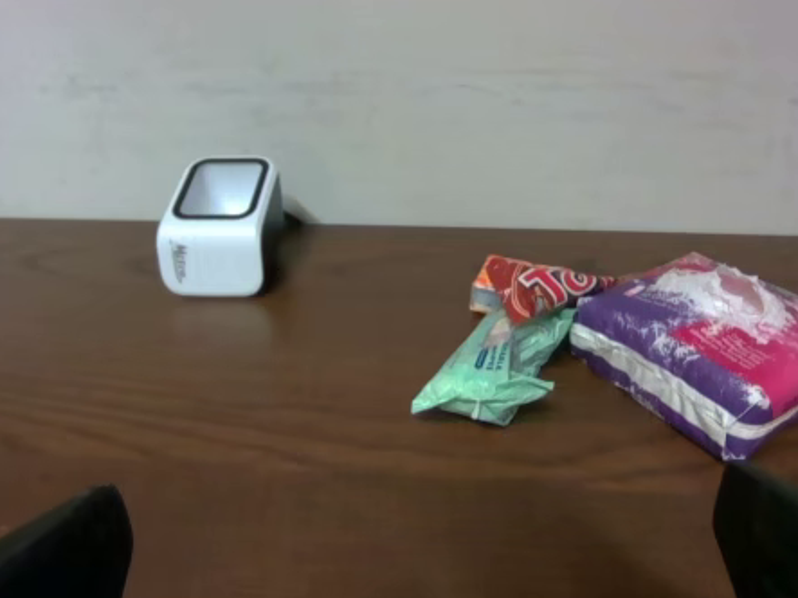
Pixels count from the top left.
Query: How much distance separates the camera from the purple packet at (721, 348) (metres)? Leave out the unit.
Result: 0.324
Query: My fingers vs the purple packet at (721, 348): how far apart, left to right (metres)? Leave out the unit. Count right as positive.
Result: +0.174
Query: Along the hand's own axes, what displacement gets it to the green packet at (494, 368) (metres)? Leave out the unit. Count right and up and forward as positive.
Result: [+0.050, -0.102, +0.230]
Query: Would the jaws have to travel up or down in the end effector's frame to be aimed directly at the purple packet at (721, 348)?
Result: down
